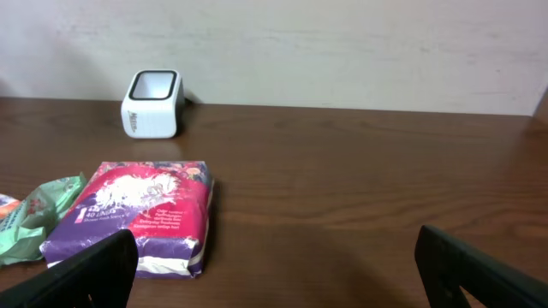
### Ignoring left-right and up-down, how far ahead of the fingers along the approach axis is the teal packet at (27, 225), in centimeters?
12.7 centimeters

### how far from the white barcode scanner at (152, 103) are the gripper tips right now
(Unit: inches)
16.6 inches

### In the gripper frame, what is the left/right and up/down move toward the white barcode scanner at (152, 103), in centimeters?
19.6 centimeters to the left; 4.2 centimeters down

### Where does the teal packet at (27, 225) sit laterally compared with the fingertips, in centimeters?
22.2 centimeters to the left

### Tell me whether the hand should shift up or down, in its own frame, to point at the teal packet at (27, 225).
down

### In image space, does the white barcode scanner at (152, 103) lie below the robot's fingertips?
no

